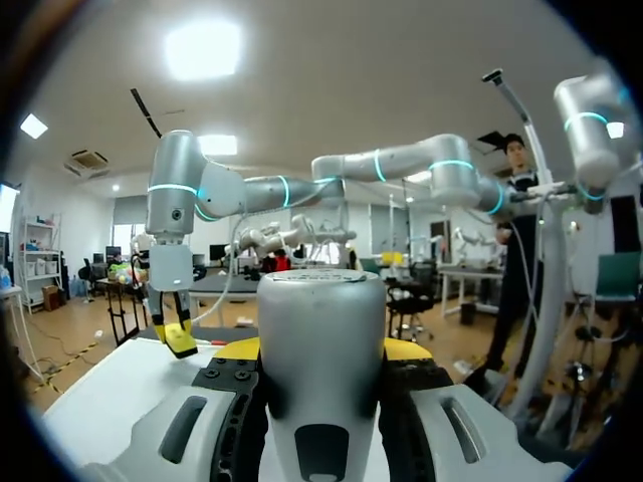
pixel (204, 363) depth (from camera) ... 35.5 cm.
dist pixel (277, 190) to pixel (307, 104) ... 208.0 cm.
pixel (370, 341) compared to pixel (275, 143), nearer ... Pixel (370, 341).
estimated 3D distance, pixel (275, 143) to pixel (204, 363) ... 312.9 cm.
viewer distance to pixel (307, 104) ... 199.8 cm.
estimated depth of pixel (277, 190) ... 52.5 cm.
